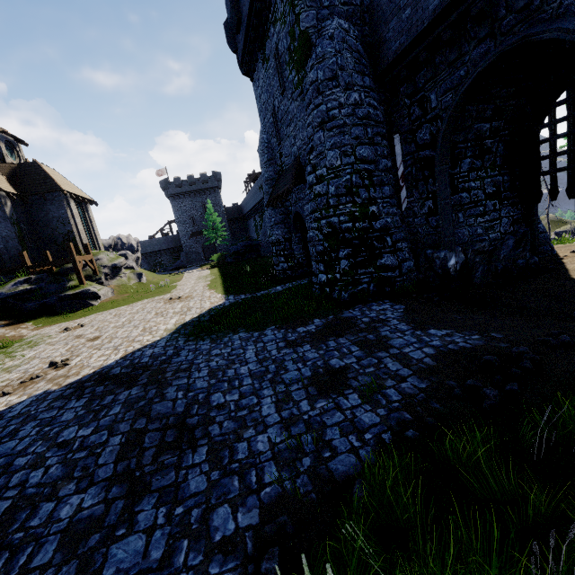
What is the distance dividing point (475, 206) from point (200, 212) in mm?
54950

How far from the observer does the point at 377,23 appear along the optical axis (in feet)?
35.7

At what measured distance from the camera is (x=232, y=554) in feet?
10.1

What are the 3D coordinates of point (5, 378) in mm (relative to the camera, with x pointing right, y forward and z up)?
(-9047, 9234, -2929)

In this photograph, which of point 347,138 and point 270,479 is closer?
point 270,479

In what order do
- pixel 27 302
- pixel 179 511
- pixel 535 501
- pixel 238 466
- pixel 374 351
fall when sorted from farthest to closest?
pixel 27 302 > pixel 374 351 > pixel 238 466 > pixel 179 511 > pixel 535 501

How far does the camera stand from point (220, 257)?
1863 inches

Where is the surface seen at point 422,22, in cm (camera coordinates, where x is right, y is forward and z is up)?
(425, 903, 831)

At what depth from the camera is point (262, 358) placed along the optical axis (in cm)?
777

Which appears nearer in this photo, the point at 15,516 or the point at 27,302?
the point at 15,516

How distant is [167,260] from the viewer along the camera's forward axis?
202 feet

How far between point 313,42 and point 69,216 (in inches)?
999

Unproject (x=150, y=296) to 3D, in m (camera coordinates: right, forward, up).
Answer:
(-10.37, 21.77, -0.65)

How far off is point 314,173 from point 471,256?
6825mm

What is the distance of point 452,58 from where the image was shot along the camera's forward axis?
28.5 feet

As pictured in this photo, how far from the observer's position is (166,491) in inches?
161

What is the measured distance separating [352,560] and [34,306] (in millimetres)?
23875

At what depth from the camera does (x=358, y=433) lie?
14.5ft

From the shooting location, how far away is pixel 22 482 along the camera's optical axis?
4.47 metres

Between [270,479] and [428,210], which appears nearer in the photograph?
[270,479]

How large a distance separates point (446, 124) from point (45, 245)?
1223 inches

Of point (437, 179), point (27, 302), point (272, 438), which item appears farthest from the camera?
point (27, 302)

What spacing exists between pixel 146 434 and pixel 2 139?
33.9 metres
